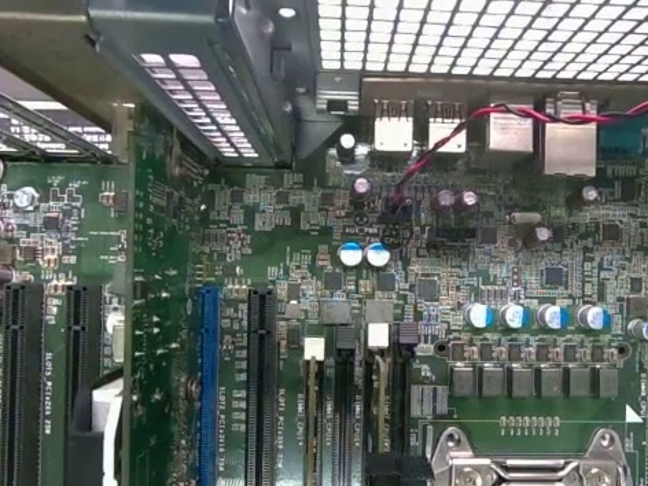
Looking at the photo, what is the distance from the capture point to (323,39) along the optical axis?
0.456ft

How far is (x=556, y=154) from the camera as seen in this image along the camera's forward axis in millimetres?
164

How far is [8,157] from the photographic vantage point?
19.5 cm

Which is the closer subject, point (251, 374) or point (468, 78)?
point (468, 78)

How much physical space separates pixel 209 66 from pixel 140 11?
0.065 ft

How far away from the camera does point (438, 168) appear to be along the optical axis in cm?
19.0

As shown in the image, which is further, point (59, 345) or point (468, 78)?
point (59, 345)

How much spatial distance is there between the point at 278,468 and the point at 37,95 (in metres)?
0.14

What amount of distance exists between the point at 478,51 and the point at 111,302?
144 millimetres

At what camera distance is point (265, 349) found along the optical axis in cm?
18.7

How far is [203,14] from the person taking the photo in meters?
0.09

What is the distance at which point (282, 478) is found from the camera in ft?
0.61

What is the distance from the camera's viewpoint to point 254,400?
0.19 meters

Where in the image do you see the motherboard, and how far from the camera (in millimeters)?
(527, 275), 191 millimeters

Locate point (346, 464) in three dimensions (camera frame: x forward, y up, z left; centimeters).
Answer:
(18.6, -7.7, -0.8)

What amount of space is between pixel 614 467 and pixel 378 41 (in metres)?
0.16

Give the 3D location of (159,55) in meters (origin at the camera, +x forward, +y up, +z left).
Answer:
(0.101, 0.034, 0.029)
